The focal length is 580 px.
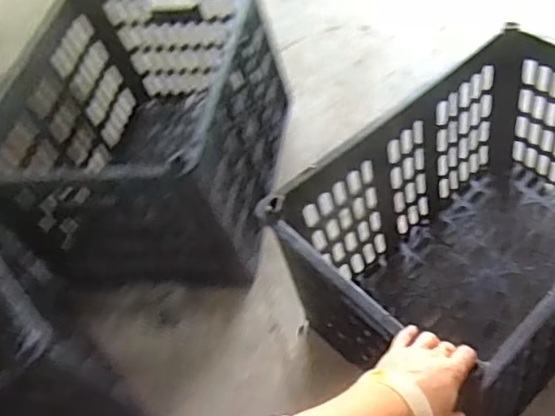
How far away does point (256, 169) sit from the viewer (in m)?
1.07

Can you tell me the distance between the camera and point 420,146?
2.776 feet

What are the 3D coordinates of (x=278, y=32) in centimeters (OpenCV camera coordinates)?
(1.2, -40.8, 141.7)

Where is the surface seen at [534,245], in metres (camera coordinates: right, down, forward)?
(0.415, 0.059, 0.884)

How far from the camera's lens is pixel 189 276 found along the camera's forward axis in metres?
1.00

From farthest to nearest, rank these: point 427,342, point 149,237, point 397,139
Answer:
point 149,237 > point 397,139 > point 427,342

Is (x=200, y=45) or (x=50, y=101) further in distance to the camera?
(x=200, y=45)

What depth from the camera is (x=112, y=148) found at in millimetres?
1249

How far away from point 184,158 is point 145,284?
330mm

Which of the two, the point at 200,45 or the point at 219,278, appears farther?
the point at 200,45

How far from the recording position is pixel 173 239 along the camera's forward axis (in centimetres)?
93.3

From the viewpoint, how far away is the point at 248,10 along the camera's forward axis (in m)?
1.01

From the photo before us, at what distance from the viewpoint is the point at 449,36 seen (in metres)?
1.28

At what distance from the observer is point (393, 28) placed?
1355 millimetres

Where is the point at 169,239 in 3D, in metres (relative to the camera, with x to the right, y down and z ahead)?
(-0.156, 0.050, 0.932)

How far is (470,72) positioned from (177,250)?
0.52 metres

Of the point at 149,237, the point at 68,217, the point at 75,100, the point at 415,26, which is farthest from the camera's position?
the point at 415,26

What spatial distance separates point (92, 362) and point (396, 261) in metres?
0.48

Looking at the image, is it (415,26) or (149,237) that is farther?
(415,26)

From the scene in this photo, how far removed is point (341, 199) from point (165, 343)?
39.1 cm

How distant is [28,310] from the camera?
70.9 centimetres

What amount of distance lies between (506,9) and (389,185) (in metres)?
0.67

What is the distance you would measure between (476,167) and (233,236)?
430mm
